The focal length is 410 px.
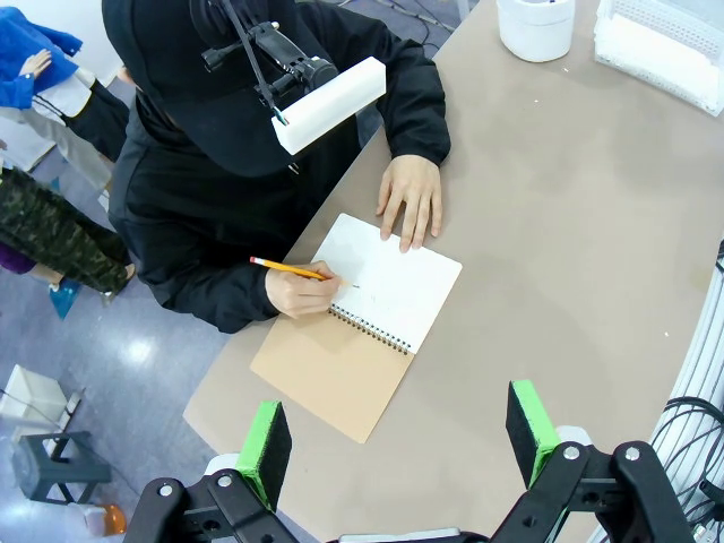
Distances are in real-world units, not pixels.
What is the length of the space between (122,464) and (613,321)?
6.608ft

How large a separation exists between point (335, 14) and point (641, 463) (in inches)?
25.36

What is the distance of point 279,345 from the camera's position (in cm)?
59.2

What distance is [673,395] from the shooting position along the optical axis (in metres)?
0.524

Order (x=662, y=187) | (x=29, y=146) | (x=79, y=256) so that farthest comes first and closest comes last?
(x=29, y=146), (x=79, y=256), (x=662, y=187)

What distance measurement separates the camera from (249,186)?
58.3cm

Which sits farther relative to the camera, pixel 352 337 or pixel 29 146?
pixel 29 146

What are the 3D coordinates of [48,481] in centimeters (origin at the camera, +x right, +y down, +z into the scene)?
(-138.5, 90.0, 125.6)

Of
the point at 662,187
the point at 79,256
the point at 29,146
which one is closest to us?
the point at 662,187

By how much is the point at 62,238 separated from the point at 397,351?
1.627 metres

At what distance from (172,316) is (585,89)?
5.838 ft

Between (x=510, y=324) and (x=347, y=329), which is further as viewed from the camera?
(x=347, y=329)

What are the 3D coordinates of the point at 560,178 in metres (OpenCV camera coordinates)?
(0.299, -0.149, 0.555)

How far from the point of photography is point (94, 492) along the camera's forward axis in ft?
5.122

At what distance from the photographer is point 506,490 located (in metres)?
0.446

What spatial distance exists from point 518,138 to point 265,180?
40.2 centimetres

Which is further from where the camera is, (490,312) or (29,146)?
(29,146)

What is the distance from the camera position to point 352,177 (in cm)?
65.4

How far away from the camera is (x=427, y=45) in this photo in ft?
6.123

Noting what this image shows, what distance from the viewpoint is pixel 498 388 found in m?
0.492

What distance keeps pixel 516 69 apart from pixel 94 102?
1571mm

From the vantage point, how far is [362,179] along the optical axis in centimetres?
64.7

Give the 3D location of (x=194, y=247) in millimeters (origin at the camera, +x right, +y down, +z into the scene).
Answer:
(-257, -46, 592)
